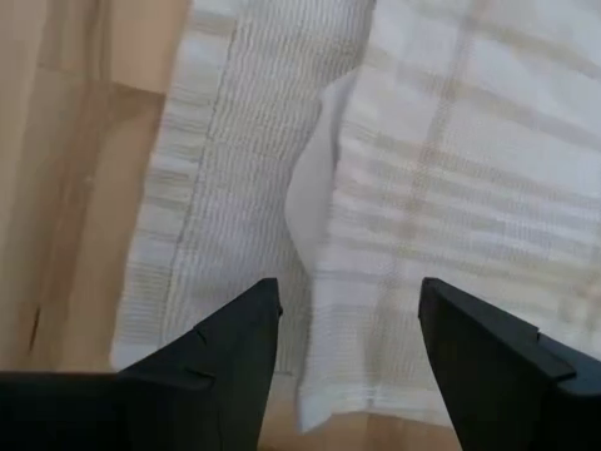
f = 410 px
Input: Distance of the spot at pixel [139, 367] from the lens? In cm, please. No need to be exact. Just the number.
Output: 6
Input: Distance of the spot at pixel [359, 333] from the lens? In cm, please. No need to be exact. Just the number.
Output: 13
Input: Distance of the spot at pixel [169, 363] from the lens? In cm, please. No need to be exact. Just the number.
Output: 6
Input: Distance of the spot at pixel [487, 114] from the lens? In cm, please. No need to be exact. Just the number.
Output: 14
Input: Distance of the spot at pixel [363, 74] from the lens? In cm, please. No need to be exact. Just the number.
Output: 13
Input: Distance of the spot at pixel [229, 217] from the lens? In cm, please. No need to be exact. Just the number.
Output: 12
